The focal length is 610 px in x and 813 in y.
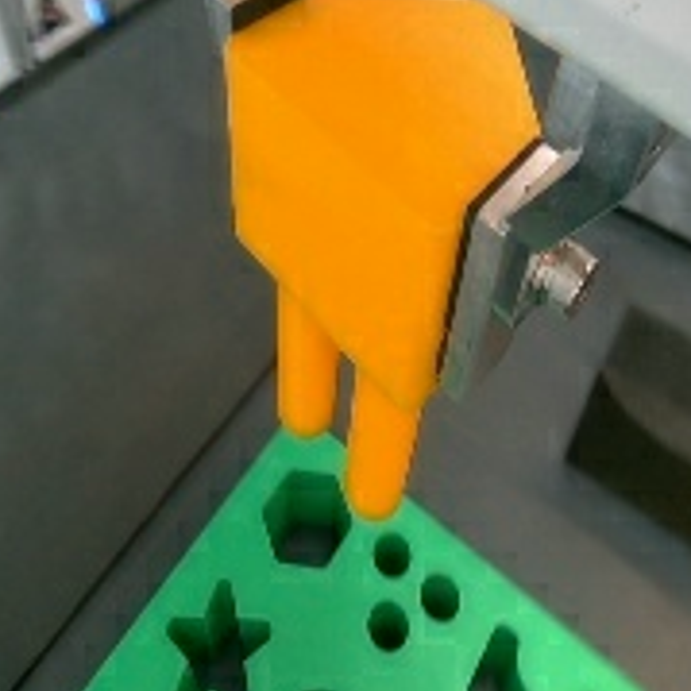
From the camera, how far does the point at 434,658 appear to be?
12.37 inches

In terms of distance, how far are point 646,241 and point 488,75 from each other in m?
0.48

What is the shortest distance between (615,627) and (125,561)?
0.31 m

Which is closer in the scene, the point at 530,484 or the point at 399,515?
the point at 399,515

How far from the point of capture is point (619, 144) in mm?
95

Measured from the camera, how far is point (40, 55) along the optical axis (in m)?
0.50

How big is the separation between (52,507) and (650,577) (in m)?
0.38

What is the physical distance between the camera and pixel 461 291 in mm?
123

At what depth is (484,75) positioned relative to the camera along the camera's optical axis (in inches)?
5.60

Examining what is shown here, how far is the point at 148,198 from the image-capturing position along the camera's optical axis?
1.366ft

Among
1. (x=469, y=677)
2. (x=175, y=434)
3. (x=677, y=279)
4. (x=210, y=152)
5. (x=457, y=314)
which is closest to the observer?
(x=457, y=314)

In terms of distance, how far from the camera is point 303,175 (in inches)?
5.44

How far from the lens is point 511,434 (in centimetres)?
44.8

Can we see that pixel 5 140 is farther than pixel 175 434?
No

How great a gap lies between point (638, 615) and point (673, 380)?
144mm

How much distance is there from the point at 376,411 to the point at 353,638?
18.0 centimetres

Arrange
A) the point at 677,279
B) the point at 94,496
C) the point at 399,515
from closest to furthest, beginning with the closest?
the point at 399,515 → the point at 94,496 → the point at 677,279

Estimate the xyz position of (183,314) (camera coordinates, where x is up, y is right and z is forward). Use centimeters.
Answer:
(1.6, -11.5, 42.6)

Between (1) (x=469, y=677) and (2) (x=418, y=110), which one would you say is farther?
(1) (x=469, y=677)

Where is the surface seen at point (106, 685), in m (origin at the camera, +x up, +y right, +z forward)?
(-0.132, -0.124, 0.302)

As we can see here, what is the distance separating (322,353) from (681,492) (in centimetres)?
30.7

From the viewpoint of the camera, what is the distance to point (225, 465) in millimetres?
430

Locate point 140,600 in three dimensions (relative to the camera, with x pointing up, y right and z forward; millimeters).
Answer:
(-122, -131, 376)
